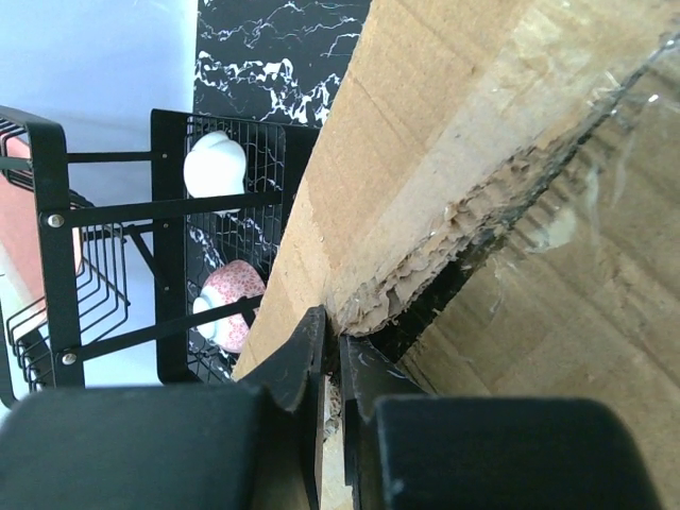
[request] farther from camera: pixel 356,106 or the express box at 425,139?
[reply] pixel 356,106
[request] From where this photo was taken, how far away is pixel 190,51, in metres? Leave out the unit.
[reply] 0.566
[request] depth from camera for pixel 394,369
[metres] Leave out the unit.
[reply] 0.087
